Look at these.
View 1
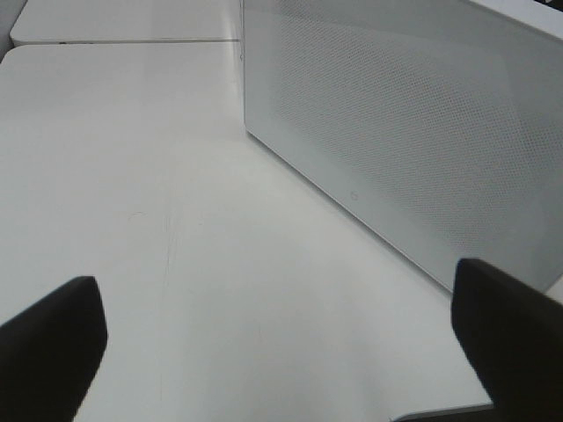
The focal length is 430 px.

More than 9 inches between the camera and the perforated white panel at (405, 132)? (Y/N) Y
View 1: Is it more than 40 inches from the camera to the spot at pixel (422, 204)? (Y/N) N
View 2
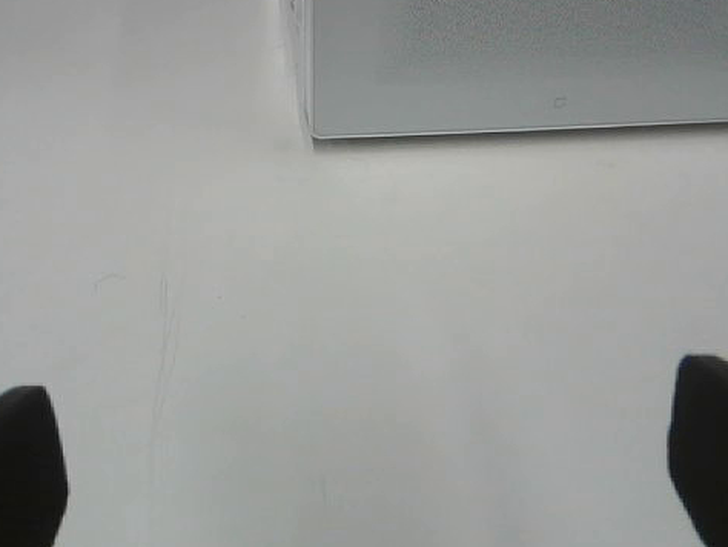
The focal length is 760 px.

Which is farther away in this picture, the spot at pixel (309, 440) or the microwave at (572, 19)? Seen from the camera, of the spot at pixel (309, 440) and the microwave at (572, 19) the further one is the microwave at (572, 19).
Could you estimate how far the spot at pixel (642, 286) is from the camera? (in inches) Seen from the camera, the spot at pixel (642, 286) lies at a depth of 18.7 inches.
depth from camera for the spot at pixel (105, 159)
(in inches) Judging by eye, the spot at pixel (105, 159) is 20.7 inches from the camera.
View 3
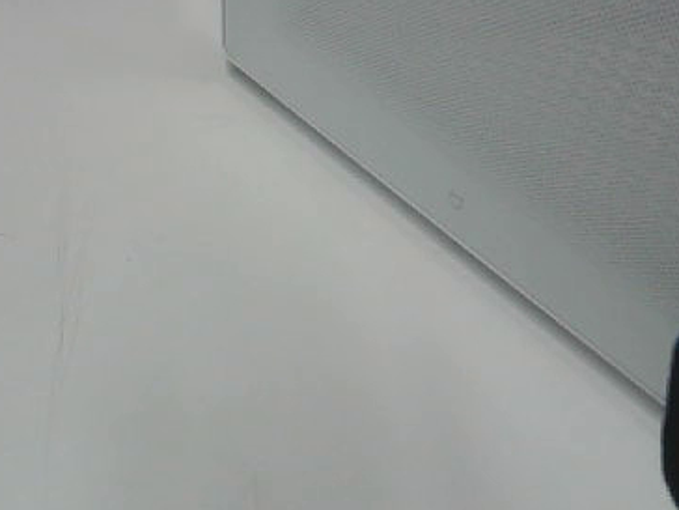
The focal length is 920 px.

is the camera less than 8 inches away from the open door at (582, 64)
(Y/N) N
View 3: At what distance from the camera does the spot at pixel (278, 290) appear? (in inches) Judging by eye, the spot at pixel (278, 290) is 17.6 inches from the camera.
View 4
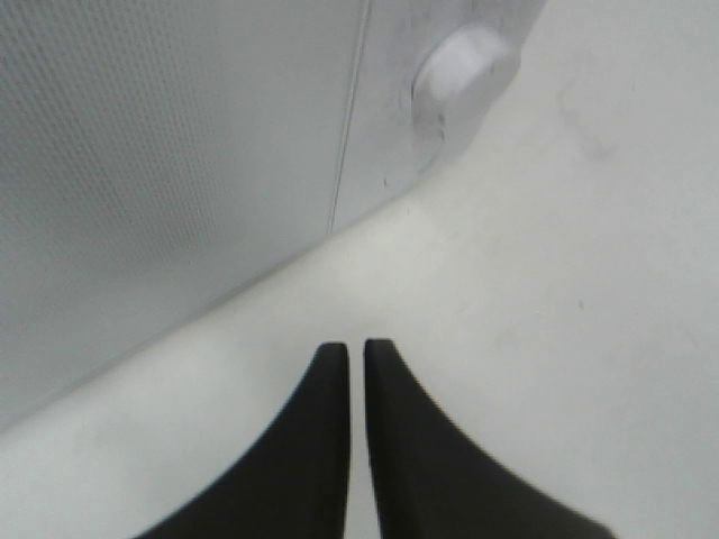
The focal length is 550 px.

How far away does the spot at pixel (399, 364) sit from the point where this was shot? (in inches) Measured from the camera, the spot at pixel (399, 364) is 4.1 inches away.
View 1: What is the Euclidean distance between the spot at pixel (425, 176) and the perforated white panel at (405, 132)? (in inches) From the spot at pixel (425, 176) to the perforated white panel at (405, 132) it is 1.6 inches.
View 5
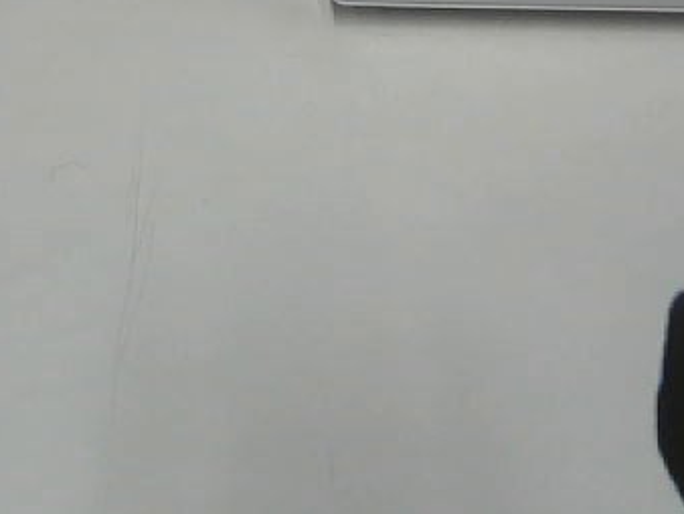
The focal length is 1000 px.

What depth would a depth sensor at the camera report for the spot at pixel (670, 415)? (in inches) The spot at pixel (670, 415) sits 5.0 inches from the camera.
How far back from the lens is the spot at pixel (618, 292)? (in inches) The depth of the spot at pixel (618, 292) is 17.8 inches.
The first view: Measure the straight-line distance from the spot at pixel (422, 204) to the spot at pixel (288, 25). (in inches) Between the spot at pixel (422, 204) and the spot at pixel (288, 25), the distance is 7.7 inches.
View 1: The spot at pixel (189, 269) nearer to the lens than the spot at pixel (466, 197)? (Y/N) N
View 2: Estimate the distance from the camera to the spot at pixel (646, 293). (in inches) The spot at pixel (646, 293) is at a depth of 18.6 inches.
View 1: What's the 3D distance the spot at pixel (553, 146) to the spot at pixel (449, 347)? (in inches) A straight line from the spot at pixel (553, 146) to the spot at pixel (449, 347) would be 8.0 inches long.
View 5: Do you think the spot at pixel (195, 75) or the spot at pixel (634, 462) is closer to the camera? The spot at pixel (195, 75) and the spot at pixel (634, 462) differ in depth, and the closer of them is the spot at pixel (634, 462).
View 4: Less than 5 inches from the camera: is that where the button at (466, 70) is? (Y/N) N
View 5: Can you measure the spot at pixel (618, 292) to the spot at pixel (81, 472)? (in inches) The estimated distance from the spot at pixel (81, 472) to the spot at pixel (618, 292) is 9.3 inches.
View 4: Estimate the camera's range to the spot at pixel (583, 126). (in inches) The picture puts the spot at pixel (583, 126) at a depth of 13.9 inches.
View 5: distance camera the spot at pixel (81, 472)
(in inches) Judging by eye, the spot at pixel (81, 472) is 15.0 inches from the camera.
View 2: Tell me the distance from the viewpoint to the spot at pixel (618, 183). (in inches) Along the camera's viewing axis, the spot at pixel (618, 183) is 21.0 inches out.
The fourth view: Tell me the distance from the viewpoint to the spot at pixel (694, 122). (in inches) The spot at pixel (694, 122) sits 14.3 inches from the camera.
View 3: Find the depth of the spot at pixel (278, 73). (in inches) Seen from the camera, the spot at pixel (278, 73) lies at a depth of 19.7 inches.
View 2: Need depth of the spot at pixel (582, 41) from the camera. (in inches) The camera's distance to the spot at pixel (582, 41) comes out to 19.1 inches.
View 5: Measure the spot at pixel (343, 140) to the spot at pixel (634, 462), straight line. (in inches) From the spot at pixel (343, 140) to the spot at pixel (634, 462) it is 7.5 inches.
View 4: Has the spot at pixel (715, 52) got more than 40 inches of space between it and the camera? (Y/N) N
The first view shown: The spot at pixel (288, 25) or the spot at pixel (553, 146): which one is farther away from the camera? Out of the spot at pixel (288, 25) and the spot at pixel (553, 146), the one further from the camera is the spot at pixel (288, 25).
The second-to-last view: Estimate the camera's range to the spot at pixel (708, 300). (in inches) From the lens, the spot at pixel (708, 300) is about 12.1 inches away.
